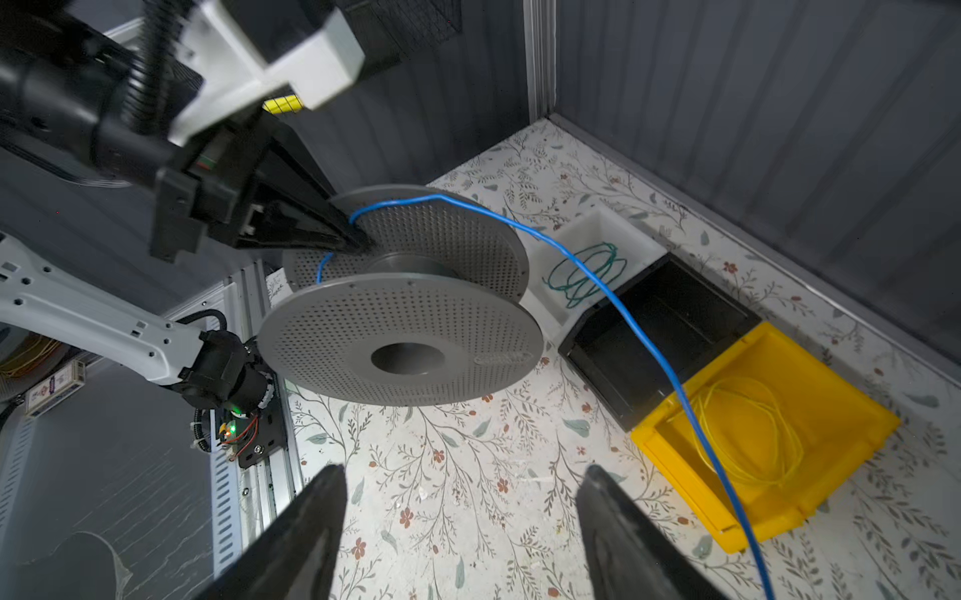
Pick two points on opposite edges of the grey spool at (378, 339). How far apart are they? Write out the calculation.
Real size ≈ 18.4 cm
Edges: (258, 339), (542, 339)
Apparent size = 542 − 258 = 284 px
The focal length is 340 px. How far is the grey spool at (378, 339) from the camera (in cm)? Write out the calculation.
Depth = focal length × real size ÷ apparent size = 340 × 18.4 ÷ 284 = 22.0 cm
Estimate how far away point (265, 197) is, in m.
0.187
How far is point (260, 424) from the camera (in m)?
0.514
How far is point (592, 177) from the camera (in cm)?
64.6
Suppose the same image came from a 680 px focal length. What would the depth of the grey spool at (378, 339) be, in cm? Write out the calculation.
Depth = focal length × real size ÷ apparent size = 680 × 18.4 ÷ 284 = 44.1 cm
